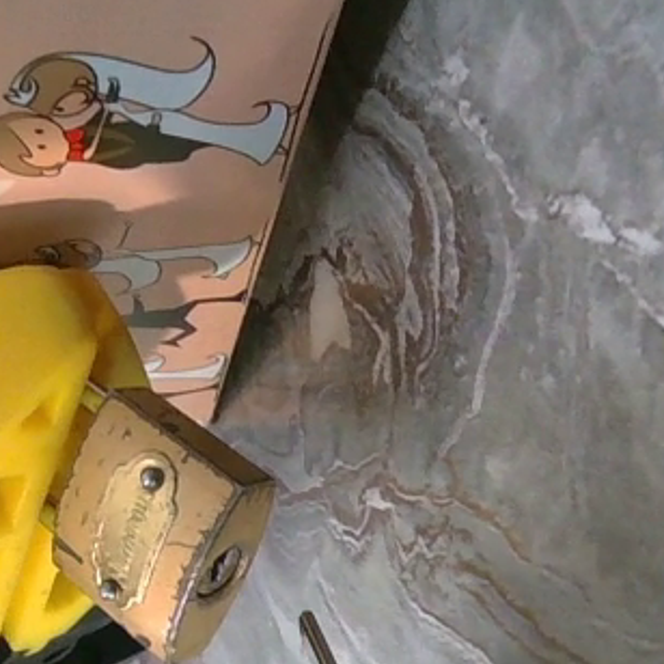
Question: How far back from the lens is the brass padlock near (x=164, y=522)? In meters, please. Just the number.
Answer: 0.10

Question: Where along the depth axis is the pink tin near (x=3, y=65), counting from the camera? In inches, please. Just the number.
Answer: 4

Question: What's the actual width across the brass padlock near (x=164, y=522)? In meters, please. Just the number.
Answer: 0.03

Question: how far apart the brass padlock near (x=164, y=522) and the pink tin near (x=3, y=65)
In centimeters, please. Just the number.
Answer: 5

